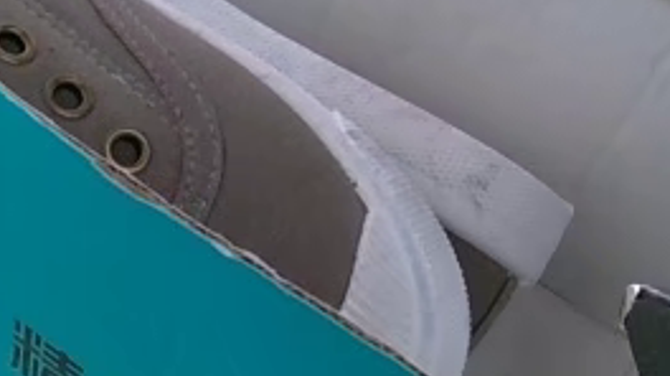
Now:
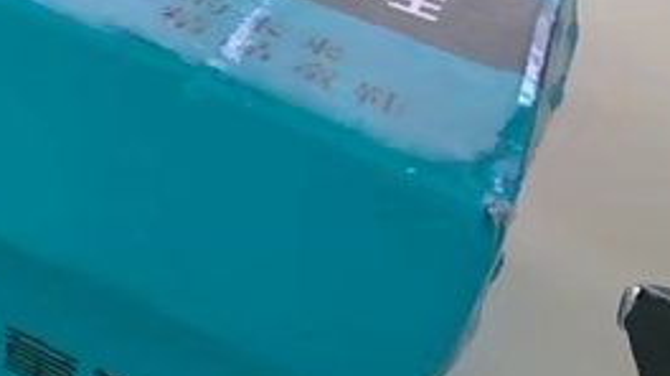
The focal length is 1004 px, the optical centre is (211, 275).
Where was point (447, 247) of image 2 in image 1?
moved
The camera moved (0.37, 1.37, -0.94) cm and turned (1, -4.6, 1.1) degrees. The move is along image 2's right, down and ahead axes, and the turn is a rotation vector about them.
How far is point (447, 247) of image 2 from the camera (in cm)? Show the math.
Same point in image 1: it moved, so can't triangulate
Depth by eye: about 13.6 cm
